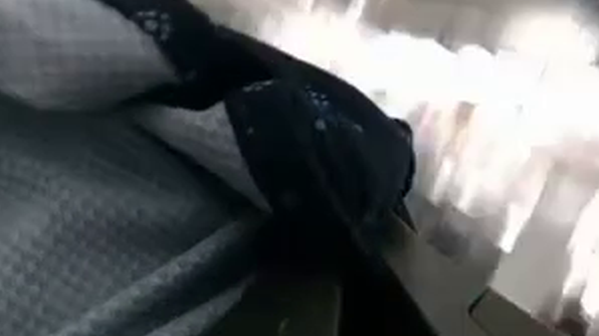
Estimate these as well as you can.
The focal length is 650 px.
Which is further into the scene, point 469,290 or point 19,172?
=> point 19,172
Is the gap between the camera and point 67,178 smaller than 0.06 meters?
=> no
Could you tell me how far apart point 206,192 and point 149,228 really are? No need to be exact.
=> ~0.01 meters
Estimate how far from the lens point 111,159 is. No need to be exact.
=> ~0.10 meters
